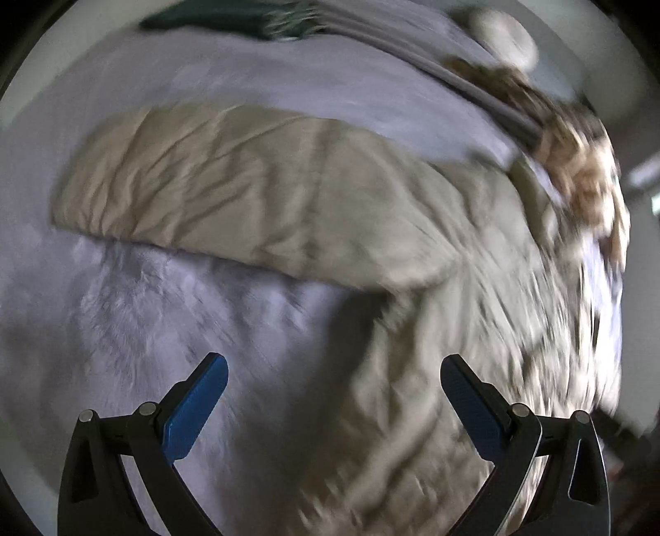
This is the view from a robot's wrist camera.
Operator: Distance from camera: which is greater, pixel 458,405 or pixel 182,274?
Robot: pixel 182,274
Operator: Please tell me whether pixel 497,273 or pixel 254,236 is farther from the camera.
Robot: pixel 497,273
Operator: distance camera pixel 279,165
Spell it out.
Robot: seven inches
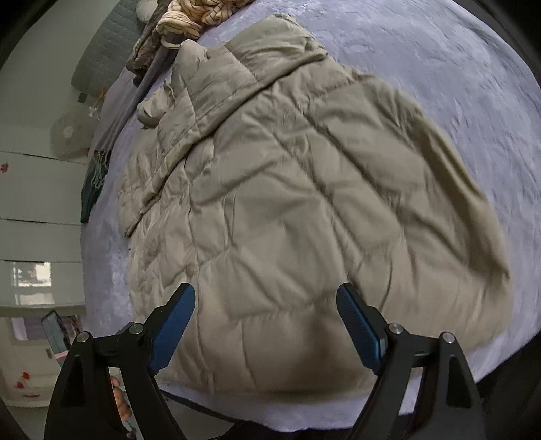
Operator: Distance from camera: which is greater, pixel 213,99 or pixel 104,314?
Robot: pixel 104,314
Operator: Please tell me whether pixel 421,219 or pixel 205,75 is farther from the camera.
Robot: pixel 205,75
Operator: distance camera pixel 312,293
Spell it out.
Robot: six inches
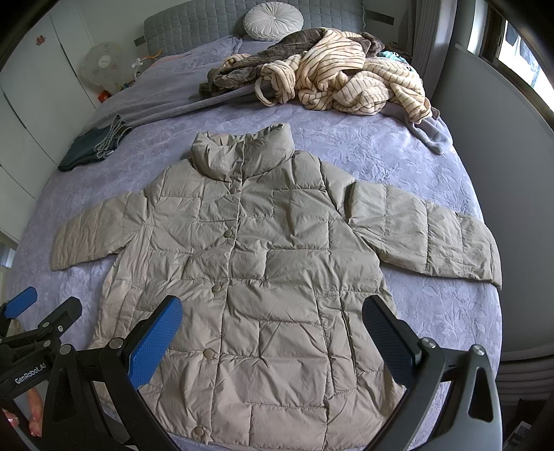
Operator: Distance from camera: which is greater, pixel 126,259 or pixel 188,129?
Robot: pixel 188,129
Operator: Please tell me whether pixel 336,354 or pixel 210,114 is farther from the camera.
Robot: pixel 210,114
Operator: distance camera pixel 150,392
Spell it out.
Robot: nine inches
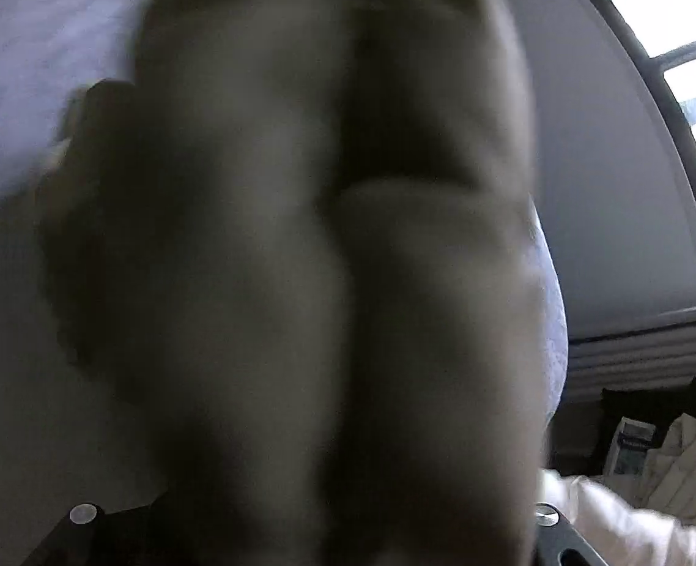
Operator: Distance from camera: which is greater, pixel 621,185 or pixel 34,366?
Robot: pixel 621,185
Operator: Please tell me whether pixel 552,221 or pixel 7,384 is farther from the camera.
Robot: pixel 552,221
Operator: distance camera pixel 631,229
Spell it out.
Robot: thirty-five inches
